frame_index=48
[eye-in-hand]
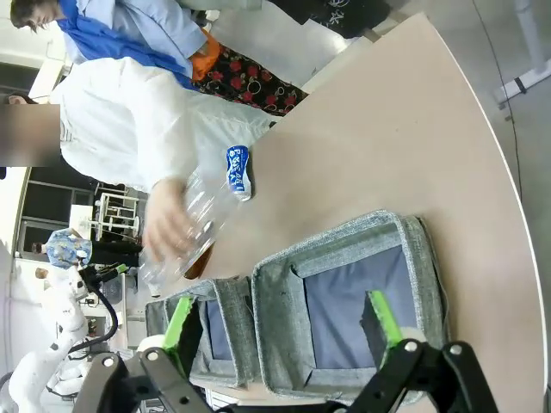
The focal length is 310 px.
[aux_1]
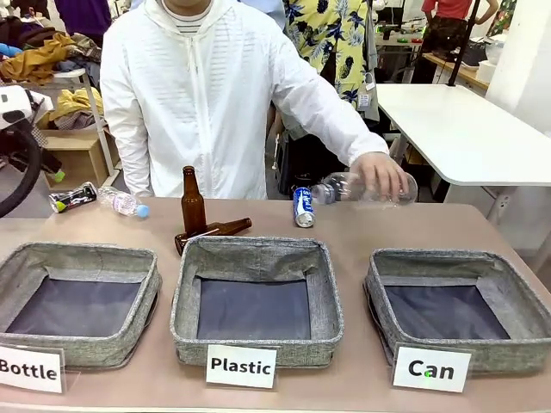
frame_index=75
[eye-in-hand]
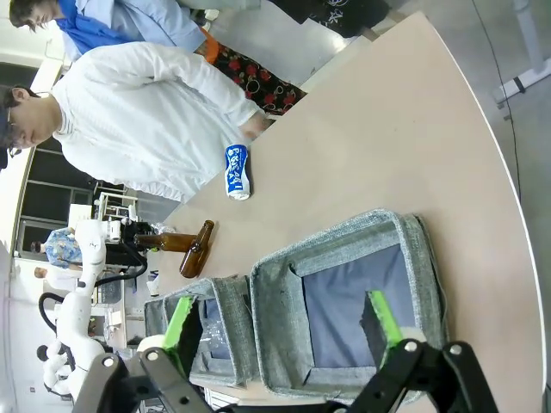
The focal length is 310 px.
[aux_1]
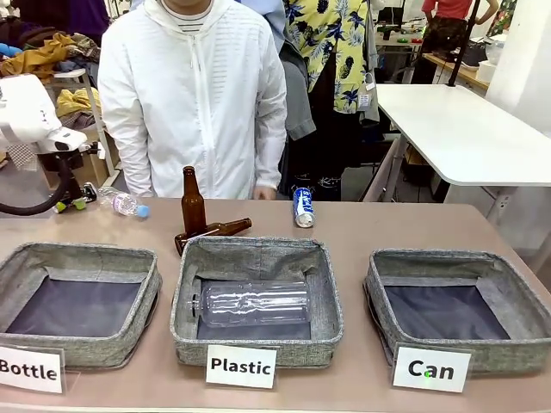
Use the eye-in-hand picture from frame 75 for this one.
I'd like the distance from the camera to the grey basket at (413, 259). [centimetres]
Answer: 30.6 cm
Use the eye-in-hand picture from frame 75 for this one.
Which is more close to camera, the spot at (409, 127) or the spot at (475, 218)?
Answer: the spot at (475, 218)
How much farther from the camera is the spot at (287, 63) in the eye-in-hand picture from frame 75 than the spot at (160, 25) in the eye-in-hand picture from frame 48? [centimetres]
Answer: 107.8 cm
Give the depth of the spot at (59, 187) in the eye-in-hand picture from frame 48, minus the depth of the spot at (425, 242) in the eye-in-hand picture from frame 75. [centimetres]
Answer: 492.9 cm
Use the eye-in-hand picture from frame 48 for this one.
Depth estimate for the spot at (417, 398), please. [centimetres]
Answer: 25.8 cm
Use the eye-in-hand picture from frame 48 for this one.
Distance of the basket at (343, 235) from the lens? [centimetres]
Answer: 39.4 cm
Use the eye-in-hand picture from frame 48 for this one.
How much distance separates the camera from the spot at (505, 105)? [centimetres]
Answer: 105.6 cm
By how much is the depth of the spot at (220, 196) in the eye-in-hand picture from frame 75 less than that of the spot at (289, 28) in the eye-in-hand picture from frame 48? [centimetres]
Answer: 123.6 cm
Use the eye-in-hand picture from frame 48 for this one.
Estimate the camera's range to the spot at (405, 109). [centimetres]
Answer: 41.4 cm
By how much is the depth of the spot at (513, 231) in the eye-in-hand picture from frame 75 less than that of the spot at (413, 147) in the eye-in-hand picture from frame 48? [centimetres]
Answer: 12.2 cm
